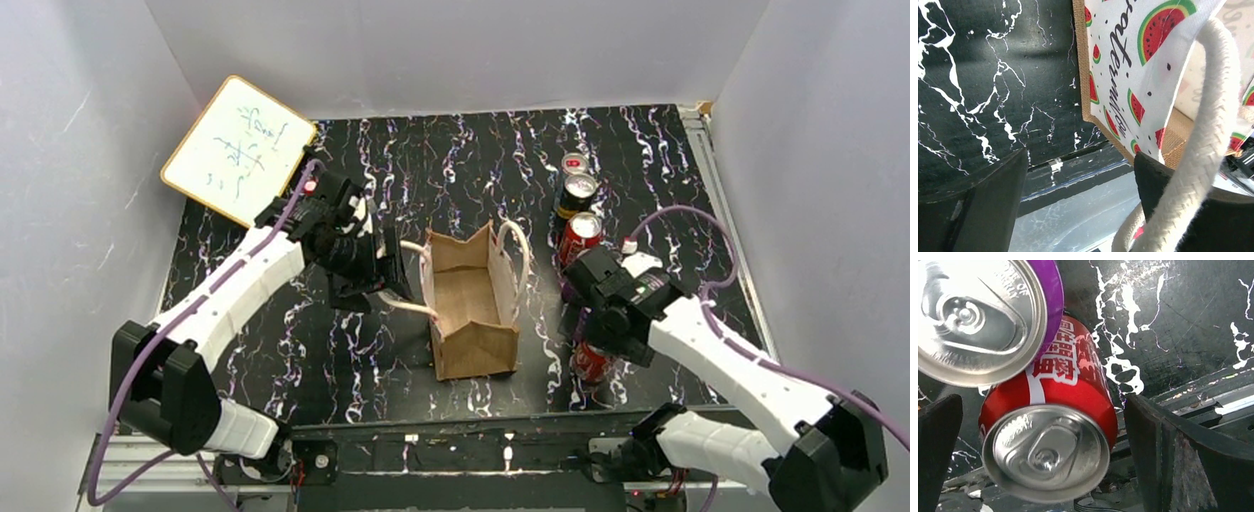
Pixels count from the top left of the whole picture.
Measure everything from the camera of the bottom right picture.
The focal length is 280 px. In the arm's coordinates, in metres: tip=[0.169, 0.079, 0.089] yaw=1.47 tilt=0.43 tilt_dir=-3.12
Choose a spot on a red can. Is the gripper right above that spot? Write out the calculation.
Red can: at (1047, 444)
Spot straight below the gripper: (1044, 400)
Offset right in the image ≈ 0.005 m
Offset up in the image ≈ 0.007 m (measured in the arm's xy plane; from this camera angle, the point appears below the landing spot)
Image right, in the arm's axes = (cos(yaw), sin(yaw)) = (cos(1.47), sin(1.47)) = (0.101, 0.995)
Image up, in the arm's axes = (-sin(yaw), cos(yaw)) = (-0.995, 0.101)
Move = offset right × image right + offset up × image up = 0.005 × (0.101, 0.995) + 0.007 × (-0.995, 0.101) = (-0.006, 0.006) m
Goal = tip + move = (0.169, 0.079) + (-0.006, 0.006) = (0.163, 0.085) m
Length of the move = √((-0.006)² + 0.006²) = 0.008 m
Lined up (within 0.02 m)? 0.008 < 0.02, so yes
